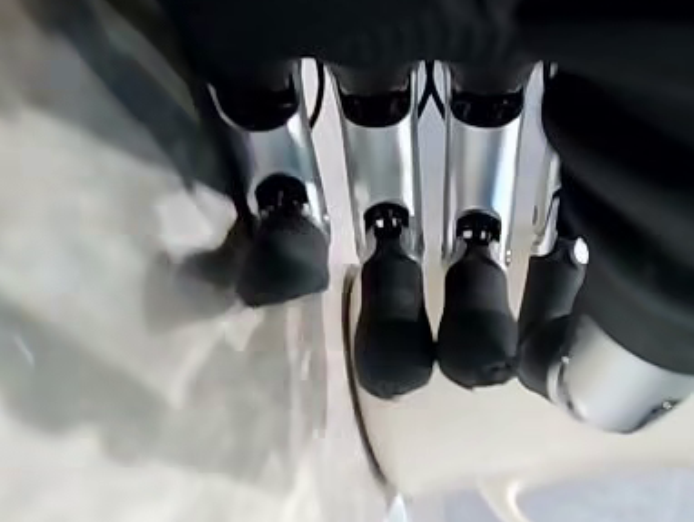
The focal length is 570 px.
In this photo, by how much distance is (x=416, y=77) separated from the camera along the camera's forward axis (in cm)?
12.3

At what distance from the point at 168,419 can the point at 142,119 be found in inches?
1.74

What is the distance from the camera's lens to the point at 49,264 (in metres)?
0.07

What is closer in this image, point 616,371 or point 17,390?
point 17,390

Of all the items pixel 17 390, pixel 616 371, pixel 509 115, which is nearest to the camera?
pixel 17 390

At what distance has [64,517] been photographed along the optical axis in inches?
2.62

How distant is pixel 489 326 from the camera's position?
0.400 ft

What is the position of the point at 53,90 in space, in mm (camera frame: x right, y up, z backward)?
(-33, 19, -73)

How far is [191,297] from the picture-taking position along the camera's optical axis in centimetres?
9.9

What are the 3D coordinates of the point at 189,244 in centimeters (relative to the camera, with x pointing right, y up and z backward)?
(-2.6, 0.2, -10.0)

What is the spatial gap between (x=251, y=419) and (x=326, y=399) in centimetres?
5.1

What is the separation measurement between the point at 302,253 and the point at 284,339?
0.03 meters

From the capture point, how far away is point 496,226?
135 millimetres

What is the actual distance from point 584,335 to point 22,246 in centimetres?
7.6

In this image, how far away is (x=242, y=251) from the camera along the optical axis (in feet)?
0.39

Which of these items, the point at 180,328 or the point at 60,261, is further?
the point at 180,328

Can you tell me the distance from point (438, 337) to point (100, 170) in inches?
3.00

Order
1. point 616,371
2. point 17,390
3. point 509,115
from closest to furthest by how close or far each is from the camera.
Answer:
point 17,390 → point 616,371 → point 509,115

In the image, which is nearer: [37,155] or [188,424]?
[37,155]

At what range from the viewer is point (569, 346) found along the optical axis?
95 millimetres

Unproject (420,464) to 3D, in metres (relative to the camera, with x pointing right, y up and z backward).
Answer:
(0.026, -0.074, -0.199)

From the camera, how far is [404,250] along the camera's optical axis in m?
0.14

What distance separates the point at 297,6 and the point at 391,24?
12mm
